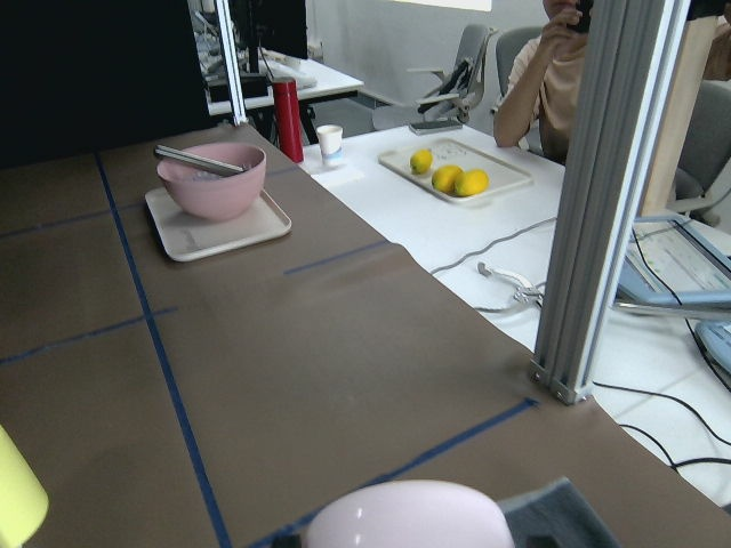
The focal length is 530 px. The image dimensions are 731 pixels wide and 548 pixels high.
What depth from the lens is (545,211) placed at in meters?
1.195

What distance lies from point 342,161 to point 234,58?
15.17 inches

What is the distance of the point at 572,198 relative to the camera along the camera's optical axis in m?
0.486

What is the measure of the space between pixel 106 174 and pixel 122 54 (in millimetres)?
333

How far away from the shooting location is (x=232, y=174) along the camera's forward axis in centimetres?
96.9

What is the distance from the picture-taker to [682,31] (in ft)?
1.279

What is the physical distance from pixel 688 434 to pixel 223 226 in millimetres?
786

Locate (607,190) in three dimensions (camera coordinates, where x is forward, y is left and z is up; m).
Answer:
(0.452, -0.206, 0.070)

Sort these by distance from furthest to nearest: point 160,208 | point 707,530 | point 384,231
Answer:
point 384,231
point 160,208
point 707,530

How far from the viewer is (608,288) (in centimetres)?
49.5

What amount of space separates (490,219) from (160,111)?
3.009ft

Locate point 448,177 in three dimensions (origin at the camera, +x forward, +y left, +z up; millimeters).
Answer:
(1261, -194, 226)

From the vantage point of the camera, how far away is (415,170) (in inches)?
54.53

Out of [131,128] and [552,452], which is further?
[131,128]

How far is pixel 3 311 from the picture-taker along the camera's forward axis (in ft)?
2.535

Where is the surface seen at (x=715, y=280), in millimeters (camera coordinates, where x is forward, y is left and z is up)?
(884, -585, -14)

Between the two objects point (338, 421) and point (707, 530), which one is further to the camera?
point (338, 421)

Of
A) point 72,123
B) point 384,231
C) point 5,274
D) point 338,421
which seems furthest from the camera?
point 72,123

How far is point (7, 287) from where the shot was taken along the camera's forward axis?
2.710 feet

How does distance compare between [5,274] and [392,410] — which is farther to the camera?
[5,274]

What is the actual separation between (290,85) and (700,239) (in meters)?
1.007

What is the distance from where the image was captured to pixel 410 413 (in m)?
0.579

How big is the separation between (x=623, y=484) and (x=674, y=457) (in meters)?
0.196
